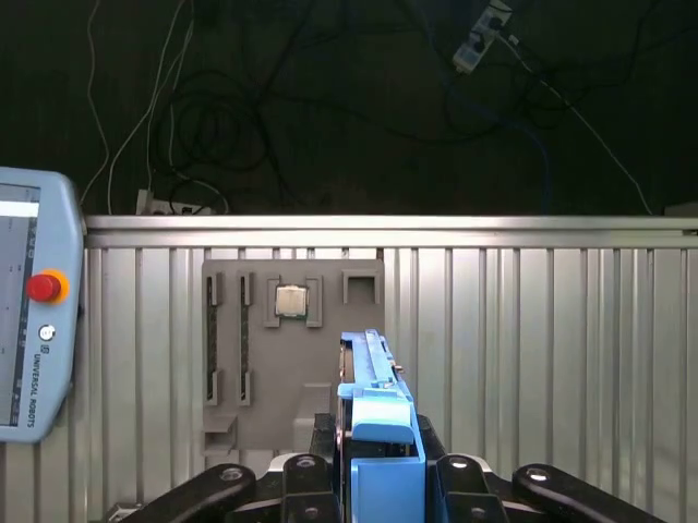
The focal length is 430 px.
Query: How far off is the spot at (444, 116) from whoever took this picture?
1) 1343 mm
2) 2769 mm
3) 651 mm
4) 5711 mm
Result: 1
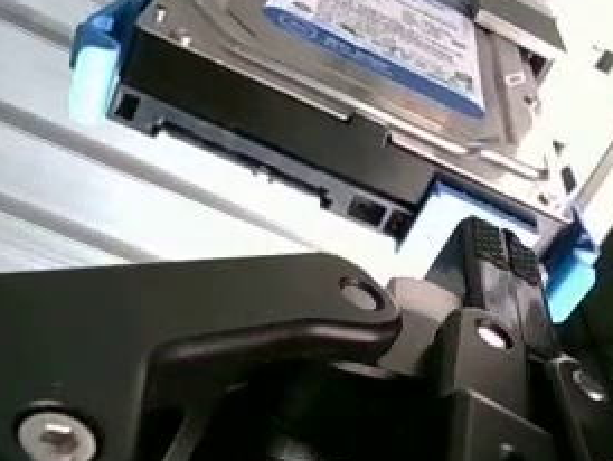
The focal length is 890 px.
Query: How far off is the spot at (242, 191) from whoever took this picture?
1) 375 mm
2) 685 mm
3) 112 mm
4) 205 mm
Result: 1
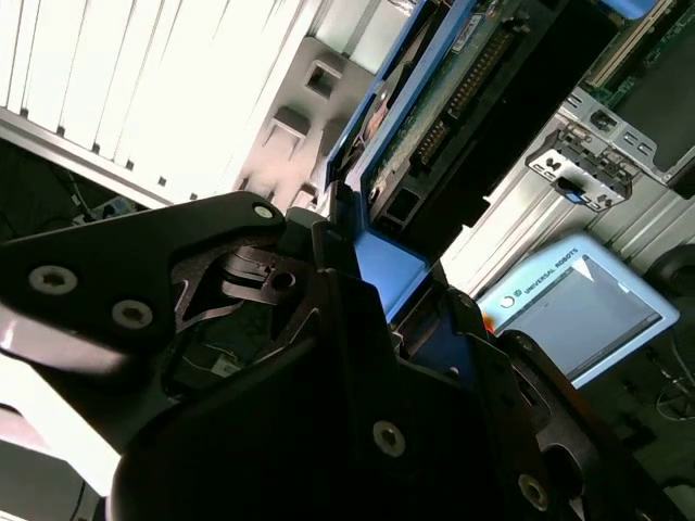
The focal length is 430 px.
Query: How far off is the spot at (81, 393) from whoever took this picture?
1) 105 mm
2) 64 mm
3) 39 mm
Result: 2
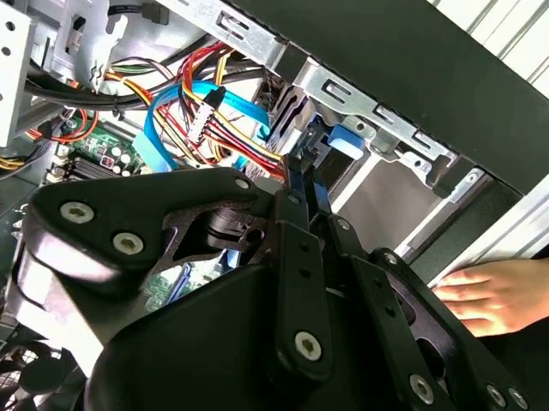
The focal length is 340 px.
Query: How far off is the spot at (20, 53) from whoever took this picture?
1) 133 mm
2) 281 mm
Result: 1
